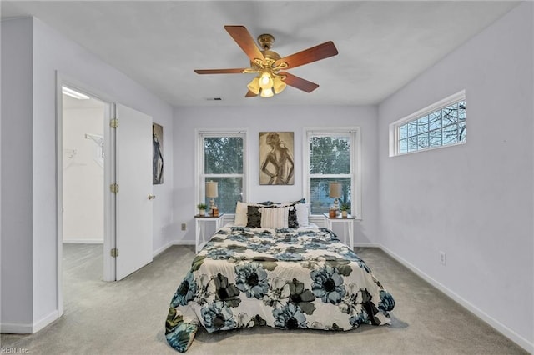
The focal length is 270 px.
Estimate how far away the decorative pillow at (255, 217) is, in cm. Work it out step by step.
Edge pixels: (254, 205), (253, 227)
Actual span ≈ 32.1 cm
Apparent span = √((254 − 253)² + (227 − 205)²) = 22 px
Depth = focal length × actual span / apparent span = 270 × 32.1 / 22 = 394.0 cm
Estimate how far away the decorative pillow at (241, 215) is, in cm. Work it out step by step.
Edge pixels: (243, 202), (239, 226)
Actual span ≈ 37.0 cm
Apparent span = √((243 − 239)² + (226 − 202)²) = 24 px
Depth = focal length × actual span / apparent span = 270 × 37.0 / 24 = 416.2 cm
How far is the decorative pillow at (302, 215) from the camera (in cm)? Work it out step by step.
Edge pixels: (301, 203), (301, 226)
Actual span ≈ 35.5 cm
Apparent span = 226 − 203 = 23 px
Depth = focal length × actual span / apparent span = 270 × 35.5 / 23 = 416.7 cm
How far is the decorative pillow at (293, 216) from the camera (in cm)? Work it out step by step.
Edge pixels: (291, 205), (293, 228)
Actual span ≈ 32.5 cm
Apparent span = √((293 − 291)² + (228 − 205)²) = 23 px
Depth = focal length × actual span / apparent span = 270 × 32.5 / 23 = 381.5 cm
